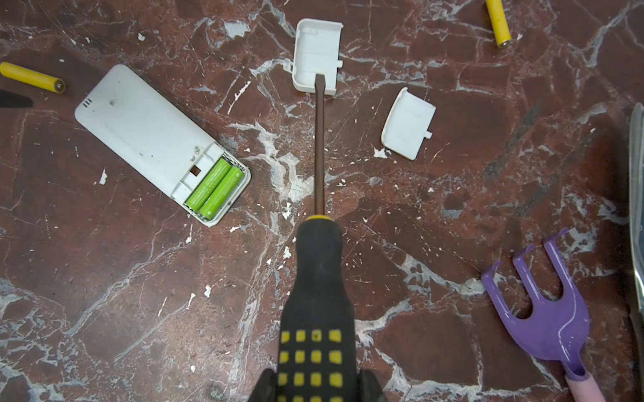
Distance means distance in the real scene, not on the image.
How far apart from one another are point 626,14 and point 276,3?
12.78 inches

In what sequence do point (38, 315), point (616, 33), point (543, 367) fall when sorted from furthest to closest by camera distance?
1. point (616, 33)
2. point (543, 367)
3. point (38, 315)

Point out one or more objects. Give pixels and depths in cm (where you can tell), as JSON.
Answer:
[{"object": "black-and-yellow screwdriver", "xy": [318, 294]}, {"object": "purple rake", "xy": [547, 316], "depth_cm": 23.0}]

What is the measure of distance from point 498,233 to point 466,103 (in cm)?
11.0

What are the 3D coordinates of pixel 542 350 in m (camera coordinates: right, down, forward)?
(0.174, 0.112, 0.221)

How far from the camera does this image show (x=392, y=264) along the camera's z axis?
0.232 m

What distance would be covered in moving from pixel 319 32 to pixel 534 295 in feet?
0.894

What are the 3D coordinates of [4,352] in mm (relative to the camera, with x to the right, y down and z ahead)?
(-237, 106, 196)

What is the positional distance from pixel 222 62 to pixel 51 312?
0.227 metres

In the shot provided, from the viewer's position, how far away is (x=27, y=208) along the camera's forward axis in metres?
0.212

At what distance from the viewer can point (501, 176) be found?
252 mm

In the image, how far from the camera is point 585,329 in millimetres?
228

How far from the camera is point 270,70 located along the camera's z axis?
0.806 ft

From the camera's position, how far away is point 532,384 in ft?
0.749

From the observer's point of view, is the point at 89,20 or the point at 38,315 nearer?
the point at 38,315

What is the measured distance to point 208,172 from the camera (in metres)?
0.215

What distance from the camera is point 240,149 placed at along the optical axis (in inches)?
9.21

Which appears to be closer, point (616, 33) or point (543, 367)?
point (543, 367)
